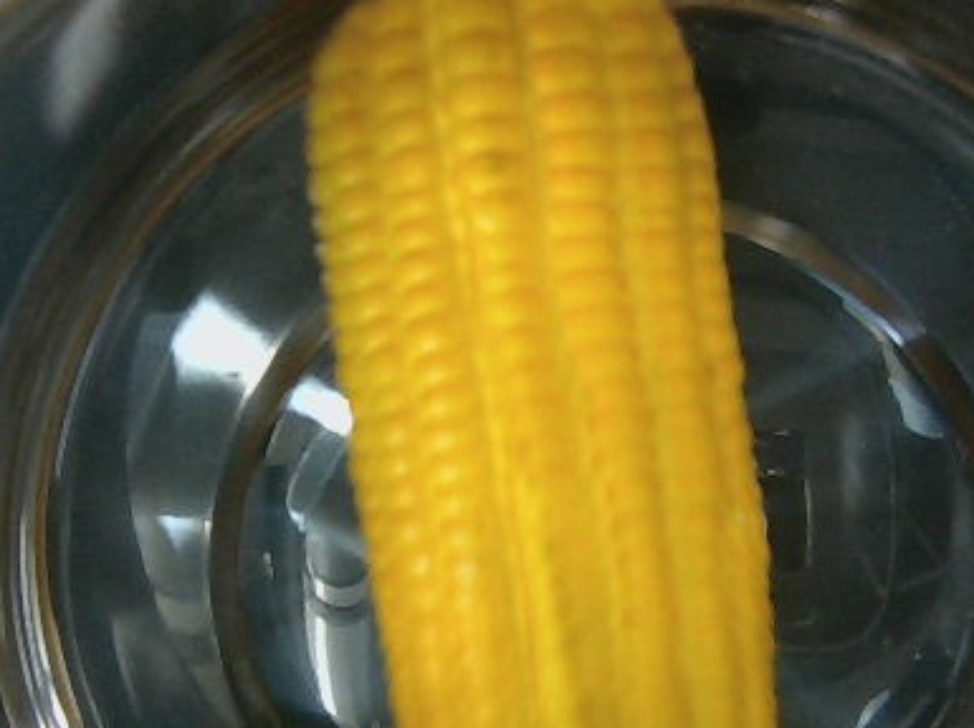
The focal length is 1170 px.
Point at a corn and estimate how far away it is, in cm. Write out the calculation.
Pixel: (512, 145)
Edges: (366, 524), (752, 470)
Span in pixels = sqrt((752 - 366)^2 + (524 - 470)^2) = 390 px
Real span: about 5.0 cm
Distance from the camera = focal length * real span / span in pixels = 1170 * 5.0 / 390 = 15.0 cm
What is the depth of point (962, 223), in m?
0.186
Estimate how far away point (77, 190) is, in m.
0.161
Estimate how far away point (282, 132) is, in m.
0.176
